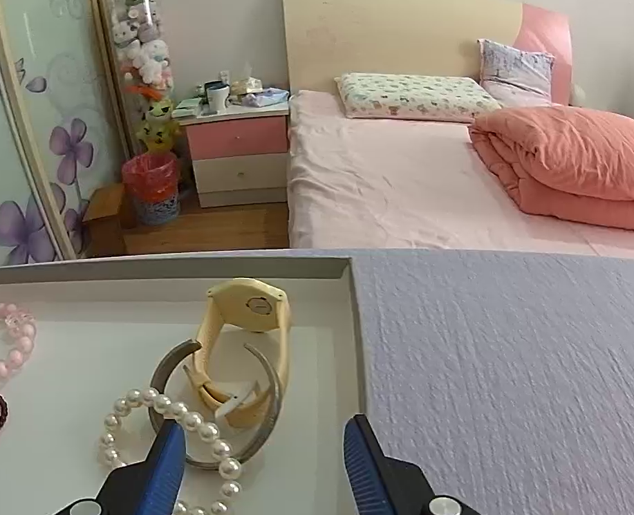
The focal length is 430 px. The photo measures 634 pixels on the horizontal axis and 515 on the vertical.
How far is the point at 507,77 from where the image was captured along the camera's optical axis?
1.79 metres

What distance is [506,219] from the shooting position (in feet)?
3.30

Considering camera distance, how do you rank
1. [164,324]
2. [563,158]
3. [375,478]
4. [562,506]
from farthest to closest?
1. [563,158]
2. [164,324]
3. [562,506]
4. [375,478]

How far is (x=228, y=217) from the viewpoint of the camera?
1889 millimetres

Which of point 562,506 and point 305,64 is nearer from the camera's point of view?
point 562,506

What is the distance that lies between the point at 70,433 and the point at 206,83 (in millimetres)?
2027

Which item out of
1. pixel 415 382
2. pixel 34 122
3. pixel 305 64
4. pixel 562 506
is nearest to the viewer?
pixel 562 506

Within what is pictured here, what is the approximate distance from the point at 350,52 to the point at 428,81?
1.260 feet

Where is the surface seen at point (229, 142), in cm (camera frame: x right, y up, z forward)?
(-37.2, 51.2, 180.7)

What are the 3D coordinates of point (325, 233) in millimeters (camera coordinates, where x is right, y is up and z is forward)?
(20, 53, 931)

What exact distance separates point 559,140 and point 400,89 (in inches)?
34.26

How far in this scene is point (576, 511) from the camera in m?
0.15

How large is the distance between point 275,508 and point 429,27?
2.12 metres

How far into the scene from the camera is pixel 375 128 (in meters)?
1.51

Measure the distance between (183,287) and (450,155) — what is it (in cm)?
123.6

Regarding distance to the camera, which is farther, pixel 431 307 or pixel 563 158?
pixel 563 158

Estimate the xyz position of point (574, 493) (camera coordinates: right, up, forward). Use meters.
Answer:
(0.132, -0.108, 0.158)

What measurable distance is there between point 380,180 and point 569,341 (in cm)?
95.2

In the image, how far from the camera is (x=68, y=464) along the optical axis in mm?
169

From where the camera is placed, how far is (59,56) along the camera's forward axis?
1.38 m

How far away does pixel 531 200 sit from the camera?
40.58 inches

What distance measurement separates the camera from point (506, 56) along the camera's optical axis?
5.713 feet

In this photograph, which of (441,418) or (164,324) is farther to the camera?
(164,324)
